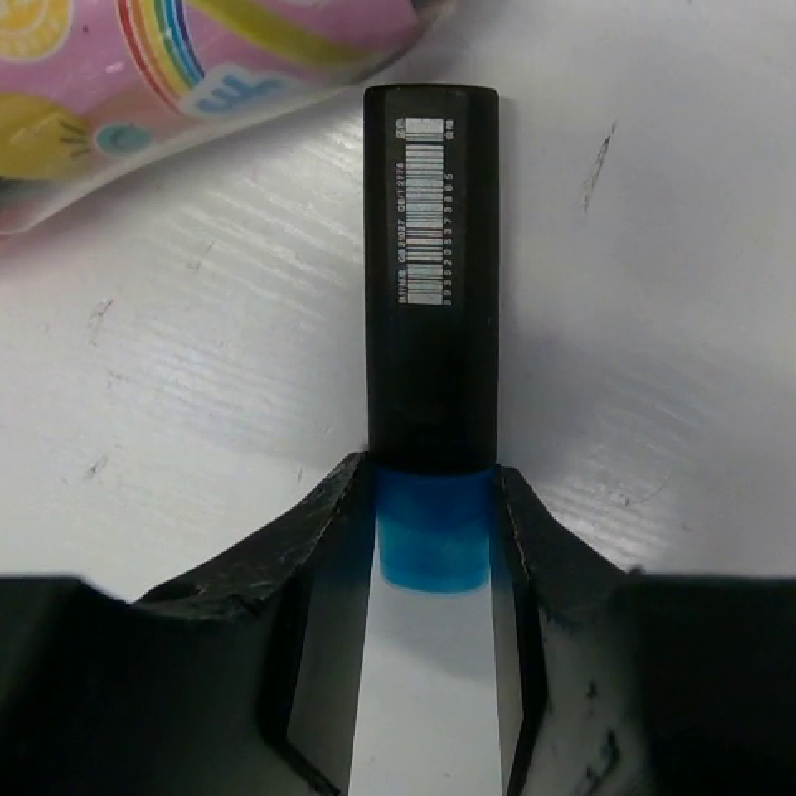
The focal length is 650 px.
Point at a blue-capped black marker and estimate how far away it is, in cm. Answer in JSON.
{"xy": [431, 136], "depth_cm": 11.6}
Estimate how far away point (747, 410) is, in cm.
14.6
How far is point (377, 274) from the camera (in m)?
0.126
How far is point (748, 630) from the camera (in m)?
0.032
